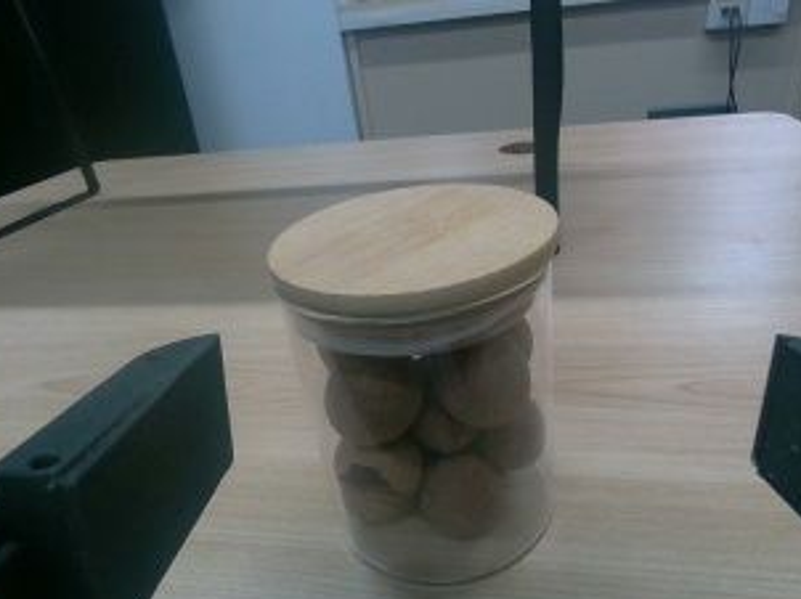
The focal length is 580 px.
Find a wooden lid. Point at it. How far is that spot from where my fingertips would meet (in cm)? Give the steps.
Where the fingertips would meet: pixel (485, 351), depth ≈ 11.2 cm
Wooden lid: pixel (407, 253), depth ≈ 12.8 cm
Forward = object depth - fingertip depth = 12.8 - 11.2 = 1.6 cm
Right of the fingertips ≈ -1.6 cm
Down from the fingertips ≈ -2.1 cm
Distance = sqrt(forward^2 + right^2 + down^2) = sqrt(1.6^2 + (-1.6)^2 + (-2.1)^2) = 3.1 cm
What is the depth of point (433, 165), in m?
0.531
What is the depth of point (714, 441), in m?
0.181
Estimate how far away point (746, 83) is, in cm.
147.0
